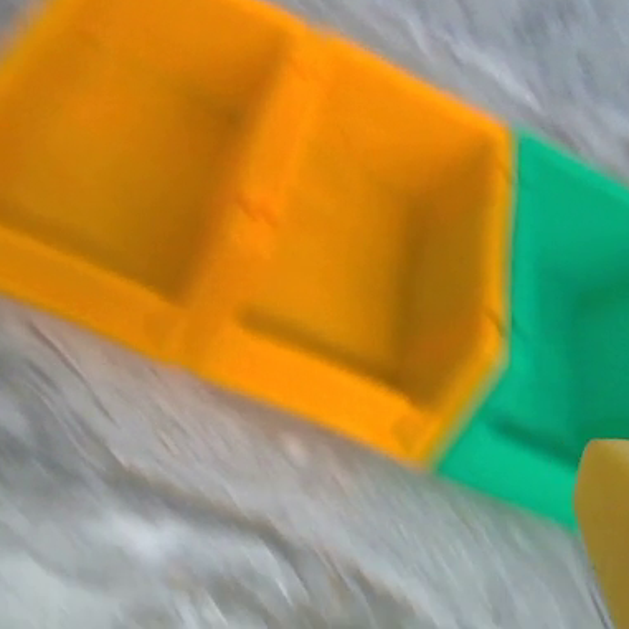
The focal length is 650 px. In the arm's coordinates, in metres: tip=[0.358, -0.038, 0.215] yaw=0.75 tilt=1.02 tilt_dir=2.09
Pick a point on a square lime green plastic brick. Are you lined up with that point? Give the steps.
Square lime green plastic brick: at (610, 360)
Going straight down, the gripper lands at: (76, 560)
Error right in the image ≈ 0.281 m
Error up in the image ≈ 0.106 m
Image right, in the arm's axes = (cos(yaw), sin(yaw)) = (cos(0.75), sin(0.75)) = (0.732, 0.682)
Image up, in the arm's axes = (-sin(yaw), cos(yaw)) = (-0.682, 0.732)
Move = error right × image right + error up × image up = 0.281 × (0.732, 0.682) + 0.106 × (-0.682, 0.732) = (0.133, 0.269) m
New position = tip + move = (0.358, -0.038) + (0.133, 0.269) = (0.491, 0.231) m
Length of the move = √(0.133² + 0.269²) = 0.300 m
Lined up (within 0.02 m)? 0.300 ≥ 0.02, so no
